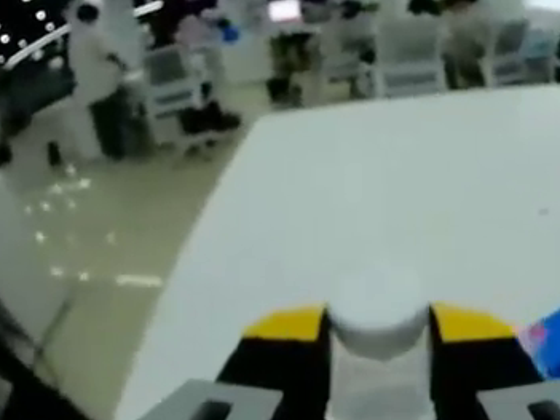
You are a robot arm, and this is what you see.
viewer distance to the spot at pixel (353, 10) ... 470 cm
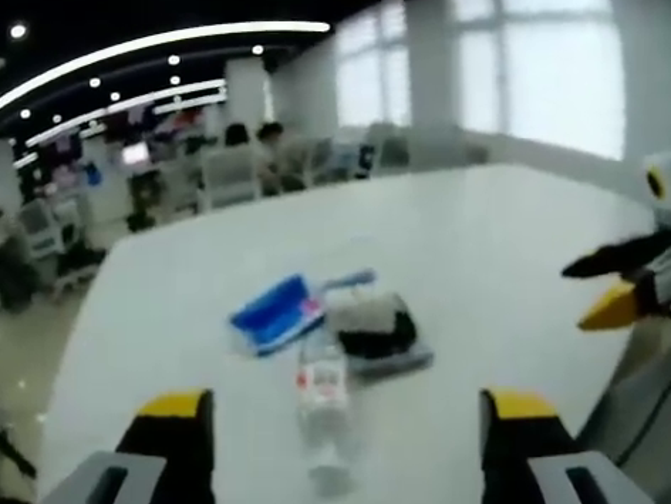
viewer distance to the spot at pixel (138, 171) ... 258 cm
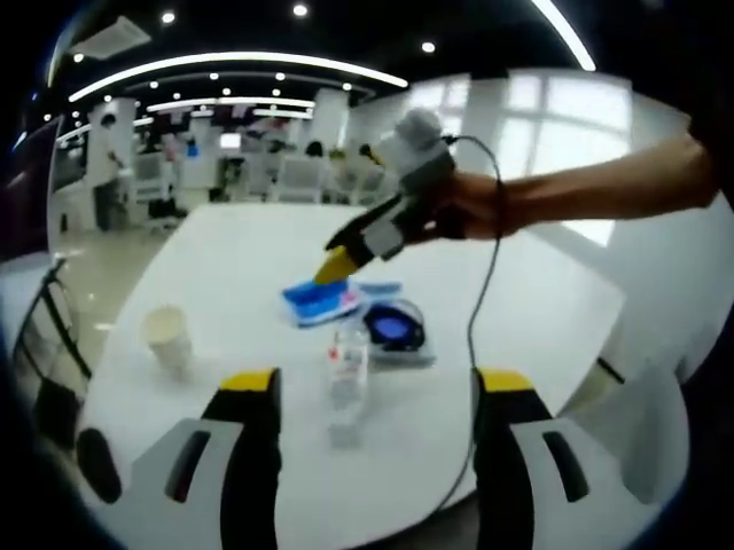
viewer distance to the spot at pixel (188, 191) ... 350 cm
